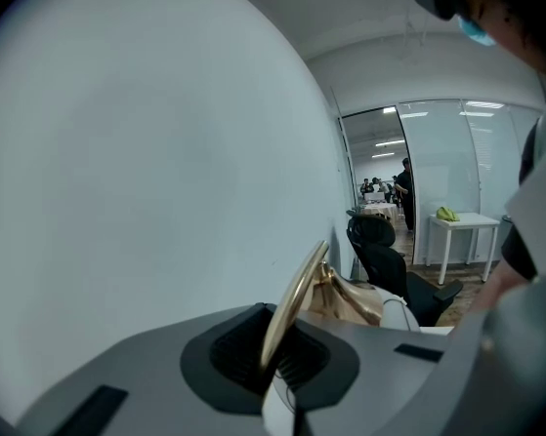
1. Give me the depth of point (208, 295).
Around 18.4 centimetres.
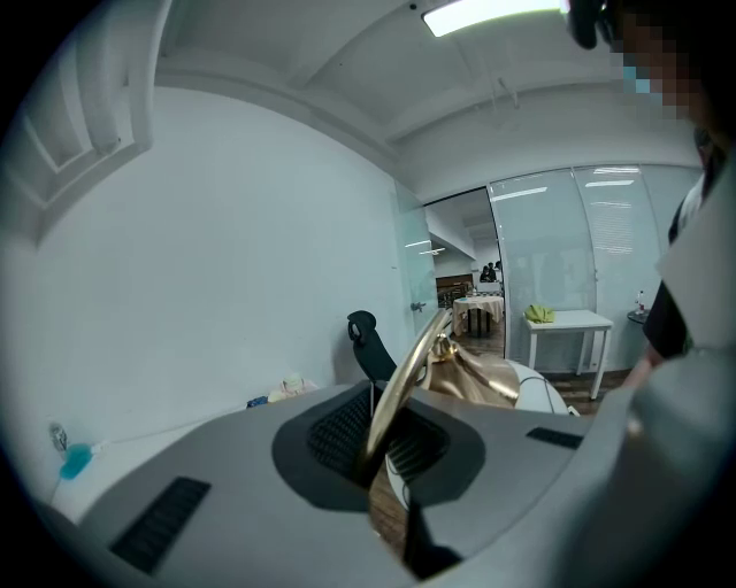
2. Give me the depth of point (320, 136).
Around 102.5 centimetres.
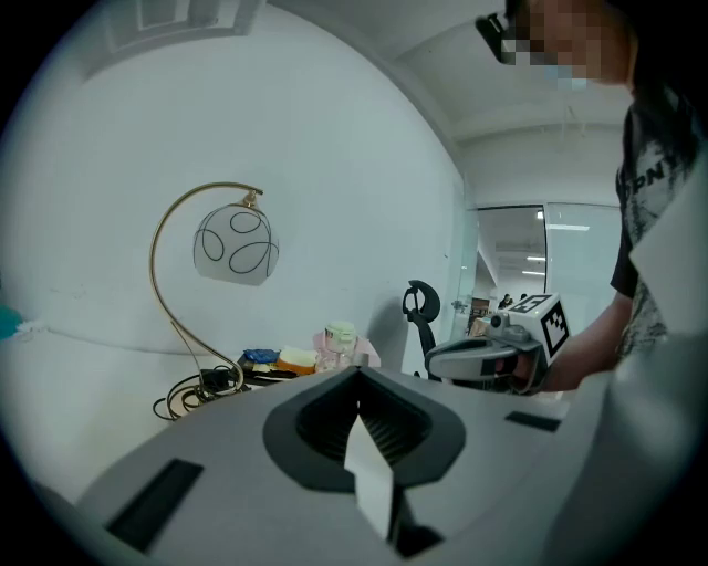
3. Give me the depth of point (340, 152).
Around 58.3 centimetres.
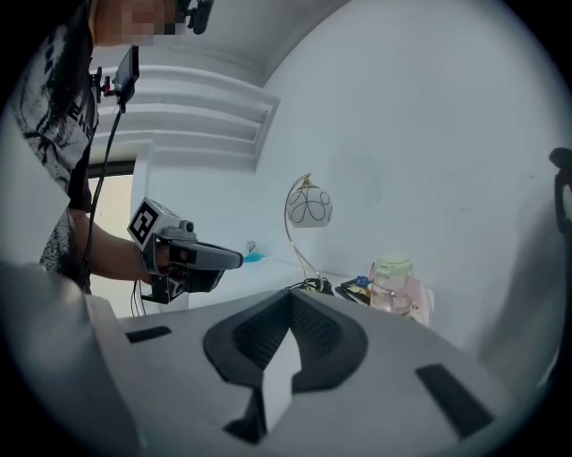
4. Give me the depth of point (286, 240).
Around 89.2 centimetres.
